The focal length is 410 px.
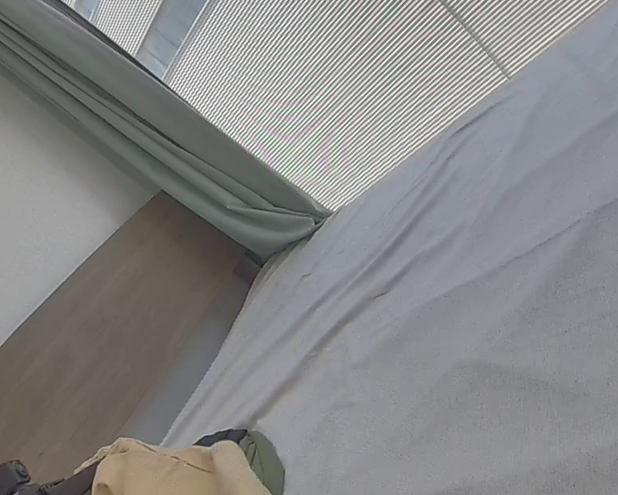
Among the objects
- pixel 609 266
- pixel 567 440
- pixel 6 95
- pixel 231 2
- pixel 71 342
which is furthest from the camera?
pixel 6 95

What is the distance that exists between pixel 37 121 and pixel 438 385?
1.59 meters

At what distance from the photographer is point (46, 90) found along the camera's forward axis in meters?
1.26

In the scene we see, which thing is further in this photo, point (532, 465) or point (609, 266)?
point (609, 266)

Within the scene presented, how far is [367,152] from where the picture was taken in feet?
4.30

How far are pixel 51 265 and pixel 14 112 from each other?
67.6cm

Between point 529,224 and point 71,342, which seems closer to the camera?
point 529,224

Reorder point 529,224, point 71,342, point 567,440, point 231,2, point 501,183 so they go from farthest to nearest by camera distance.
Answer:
point 231,2 → point 71,342 → point 501,183 → point 529,224 → point 567,440

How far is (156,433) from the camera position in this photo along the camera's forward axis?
100.3 cm

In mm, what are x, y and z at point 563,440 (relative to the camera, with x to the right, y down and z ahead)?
(198, 138, 274)

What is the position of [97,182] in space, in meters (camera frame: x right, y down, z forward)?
(-0.757, -0.252, 1.375)

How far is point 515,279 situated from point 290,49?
100.4cm

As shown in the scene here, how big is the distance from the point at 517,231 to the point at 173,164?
1.10 metres

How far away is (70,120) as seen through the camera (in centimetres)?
140.4

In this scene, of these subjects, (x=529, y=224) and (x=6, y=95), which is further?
(x=6, y=95)

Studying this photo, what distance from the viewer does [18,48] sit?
1.19m

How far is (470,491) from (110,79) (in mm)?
1420

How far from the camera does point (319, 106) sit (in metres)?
1.27

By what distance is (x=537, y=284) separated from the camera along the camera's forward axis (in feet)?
1.40

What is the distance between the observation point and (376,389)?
50.6cm

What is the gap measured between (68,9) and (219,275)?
1146 millimetres

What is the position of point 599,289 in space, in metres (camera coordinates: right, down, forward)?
(0.273, 0.032, 0.352)

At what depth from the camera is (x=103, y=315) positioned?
1077 millimetres
